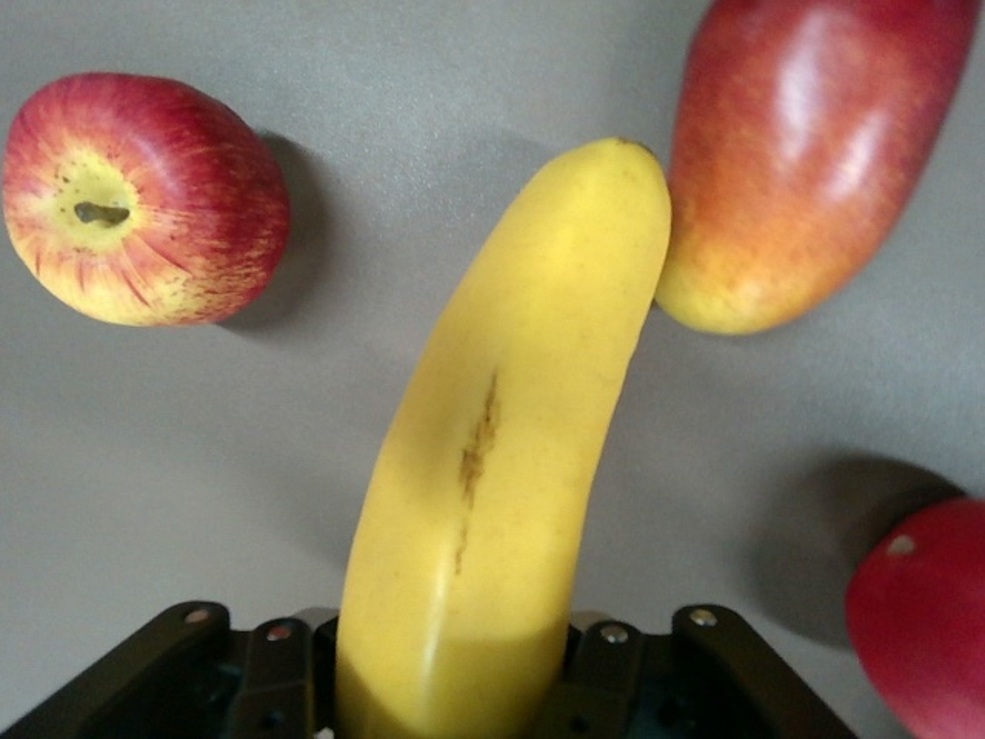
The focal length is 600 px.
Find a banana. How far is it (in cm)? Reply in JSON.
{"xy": [459, 576], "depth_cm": 10.2}
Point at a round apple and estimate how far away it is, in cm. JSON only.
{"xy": [914, 604], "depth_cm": 16.9}
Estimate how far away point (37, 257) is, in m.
0.160
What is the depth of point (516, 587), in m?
0.106
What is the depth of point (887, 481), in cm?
21.0
